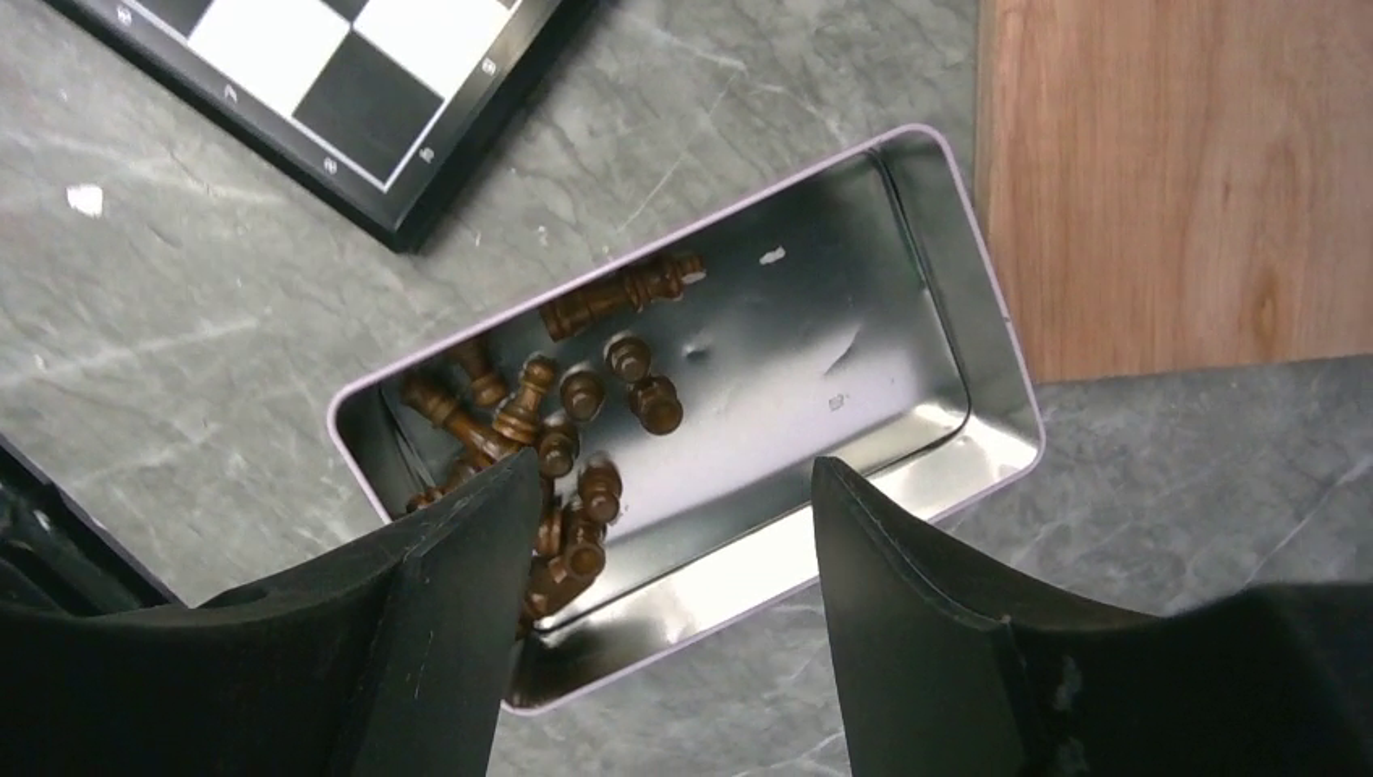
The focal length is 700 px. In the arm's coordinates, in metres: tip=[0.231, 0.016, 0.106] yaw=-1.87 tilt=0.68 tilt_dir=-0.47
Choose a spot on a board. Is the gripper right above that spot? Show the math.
Board: pixel (1174, 154)
Spot straight below the gripper: (648, 394)
Error right in the picture ≈ 0.187 m
Error up in the picture ≈ 0.080 m
Picture right, in the arm's axes = (cos(yaw), sin(yaw)) = (cos(-1.87), sin(-1.87)) = (-0.295, -0.956)
Picture up, in the arm's axes = (-sin(yaw), cos(yaw)) = (0.956, -0.295)
Move = error right × picture right + error up × picture up = 0.187 × (-0.295, -0.956) + 0.080 × (0.956, -0.295) = (0.021, -0.202) m
Target = tip + move = (0.231, 0.016) + (0.021, -0.202) = (0.252, -0.186) m
Distance to move = √(0.021² + (-0.202)²) = 0.203 m
Lined up (within 0.02 m)? 0.203 ≥ 0.02, so no
